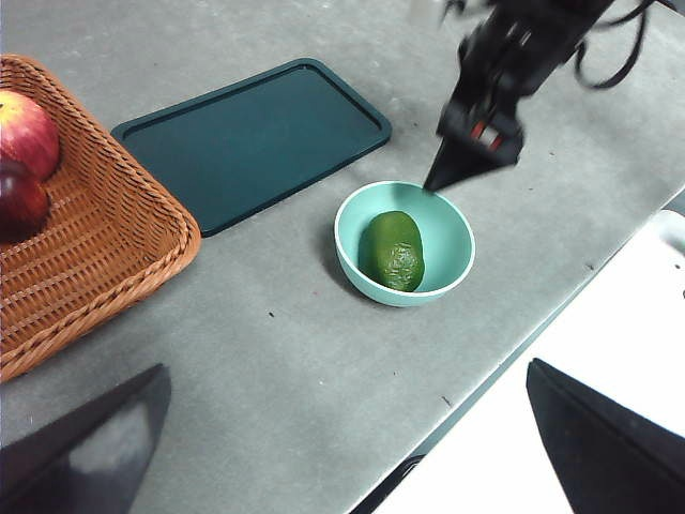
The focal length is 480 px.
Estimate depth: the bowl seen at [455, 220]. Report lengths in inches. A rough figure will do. 17 inches
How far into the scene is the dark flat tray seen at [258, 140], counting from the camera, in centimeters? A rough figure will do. 52 centimeters
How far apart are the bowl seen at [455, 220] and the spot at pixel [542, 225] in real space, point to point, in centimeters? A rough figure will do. 13 centimeters
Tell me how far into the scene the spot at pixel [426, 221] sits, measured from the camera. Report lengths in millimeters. 456 millimeters
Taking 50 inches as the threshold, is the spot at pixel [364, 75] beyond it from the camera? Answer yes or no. no
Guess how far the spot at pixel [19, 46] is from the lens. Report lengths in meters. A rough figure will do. 0.55 meters
